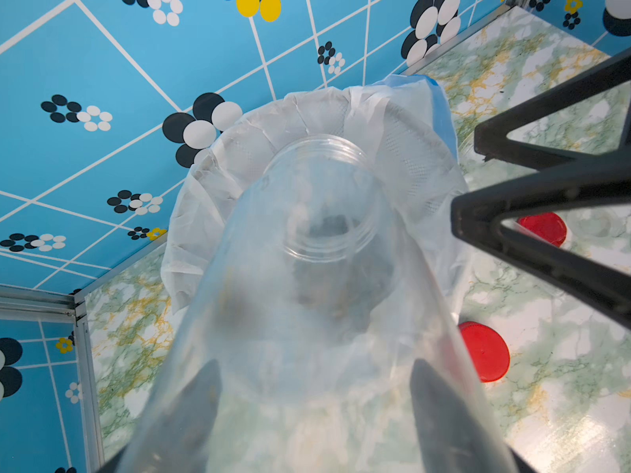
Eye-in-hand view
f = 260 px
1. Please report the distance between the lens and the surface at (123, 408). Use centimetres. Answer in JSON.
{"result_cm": 46.0}
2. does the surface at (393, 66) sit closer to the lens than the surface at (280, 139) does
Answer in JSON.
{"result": false}
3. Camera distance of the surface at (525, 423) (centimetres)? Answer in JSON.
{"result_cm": 35.4}
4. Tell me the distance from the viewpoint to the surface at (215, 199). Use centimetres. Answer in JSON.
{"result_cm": 25.6}
